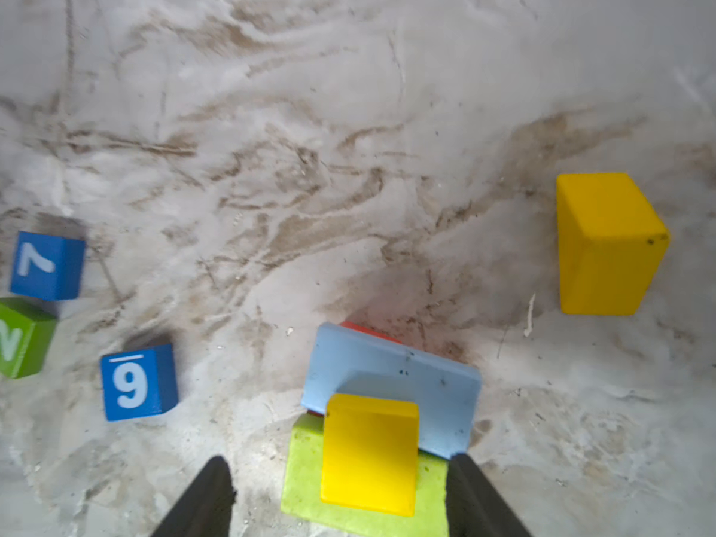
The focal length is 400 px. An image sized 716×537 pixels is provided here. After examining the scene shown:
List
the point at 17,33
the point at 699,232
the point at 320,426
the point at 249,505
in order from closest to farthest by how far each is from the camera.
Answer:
1. the point at 320,426
2. the point at 699,232
3. the point at 249,505
4. the point at 17,33

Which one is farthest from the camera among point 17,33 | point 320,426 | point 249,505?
point 17,33

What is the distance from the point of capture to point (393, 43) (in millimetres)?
193

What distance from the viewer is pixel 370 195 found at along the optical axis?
19.3cm

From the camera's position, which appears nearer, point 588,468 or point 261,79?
point 588,468

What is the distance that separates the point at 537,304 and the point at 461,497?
0.12 meters

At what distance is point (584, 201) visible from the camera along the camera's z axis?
0.554 feet

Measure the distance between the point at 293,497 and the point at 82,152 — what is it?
0.654 feet

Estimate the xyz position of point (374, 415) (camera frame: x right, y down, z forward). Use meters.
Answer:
(0.005, 0.043, 0.131)

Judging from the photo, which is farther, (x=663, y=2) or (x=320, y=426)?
(x=663, y=2)

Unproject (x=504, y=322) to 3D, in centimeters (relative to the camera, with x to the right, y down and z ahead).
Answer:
(6.5, 2.2, 18.5)

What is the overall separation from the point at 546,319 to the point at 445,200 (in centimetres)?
6.7

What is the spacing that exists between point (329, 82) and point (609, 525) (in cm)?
22.3

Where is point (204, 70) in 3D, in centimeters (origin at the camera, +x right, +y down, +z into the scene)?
(-8.1, -9.8, 20.5)

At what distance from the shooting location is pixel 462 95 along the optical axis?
7.45 inches

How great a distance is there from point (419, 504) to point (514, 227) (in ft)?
0.37

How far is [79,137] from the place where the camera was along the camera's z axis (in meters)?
0.21

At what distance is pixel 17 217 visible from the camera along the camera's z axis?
21.7 centimetres

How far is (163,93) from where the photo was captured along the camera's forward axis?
208 millimetres

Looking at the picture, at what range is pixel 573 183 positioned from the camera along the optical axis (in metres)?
0.18

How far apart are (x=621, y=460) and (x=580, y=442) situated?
0.02m

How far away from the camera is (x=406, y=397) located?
145 mm
